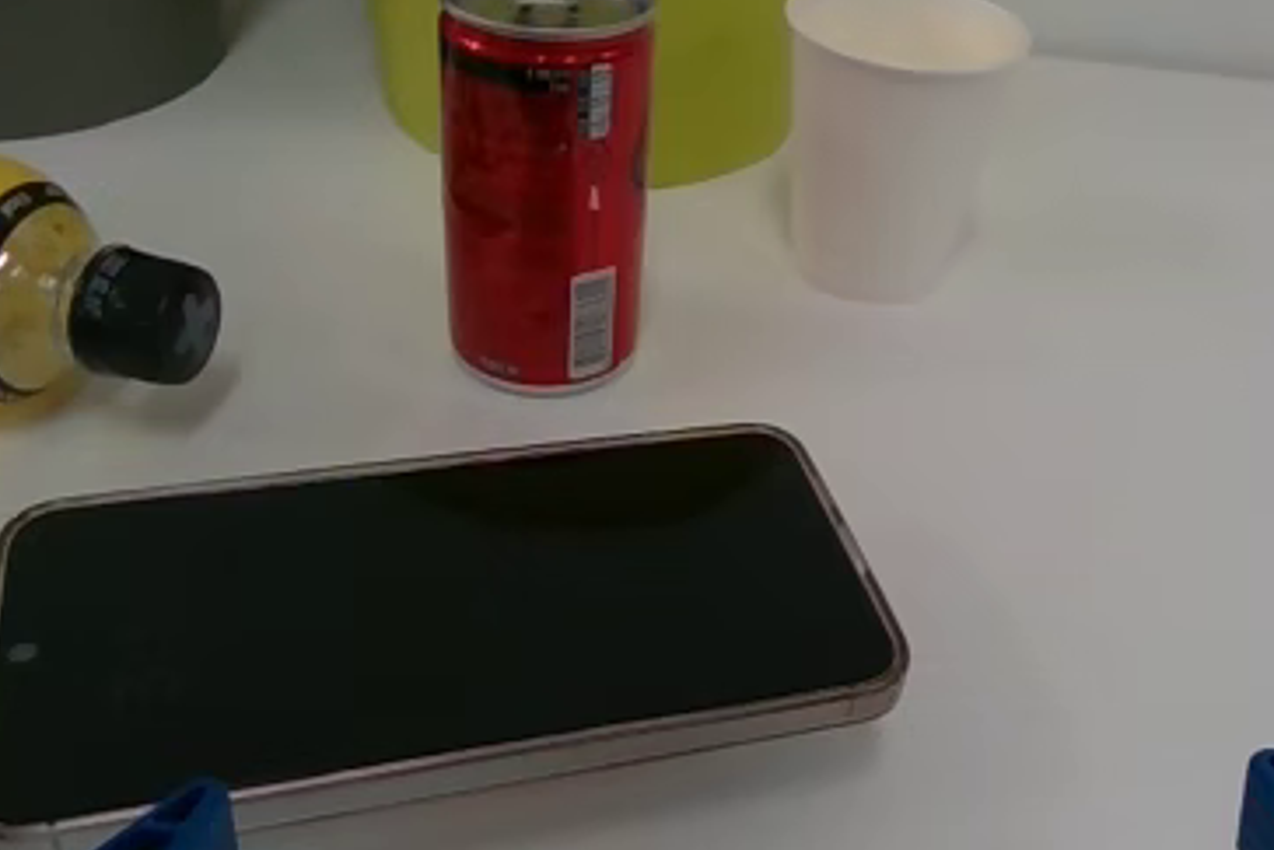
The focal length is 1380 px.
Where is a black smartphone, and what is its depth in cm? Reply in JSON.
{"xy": [327, 641], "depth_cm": 25.1}
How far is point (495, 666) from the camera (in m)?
0.249
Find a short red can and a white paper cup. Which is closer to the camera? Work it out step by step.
Short red can: pixel (544, 92), depth ~ 32.0 cm
White paper cup: pixel (887, 106), depth ~ 38.2 cm
Depths: 32.0 < 38.2
Closer: short red can
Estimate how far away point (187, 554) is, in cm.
26.7
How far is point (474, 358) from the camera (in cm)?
37.6
